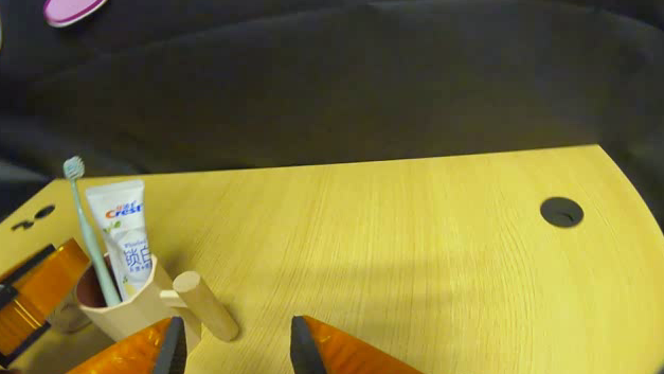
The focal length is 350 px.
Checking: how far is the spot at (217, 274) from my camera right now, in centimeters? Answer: Around 32.9 cm
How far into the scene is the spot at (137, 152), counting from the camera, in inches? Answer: Around 19.4 in
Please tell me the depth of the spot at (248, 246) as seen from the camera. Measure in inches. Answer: Around 14.3 in
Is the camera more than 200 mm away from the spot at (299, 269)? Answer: Yes
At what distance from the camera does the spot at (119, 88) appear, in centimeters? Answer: Around 38.9 cm
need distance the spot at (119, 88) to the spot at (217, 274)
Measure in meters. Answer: Around 0.322 m
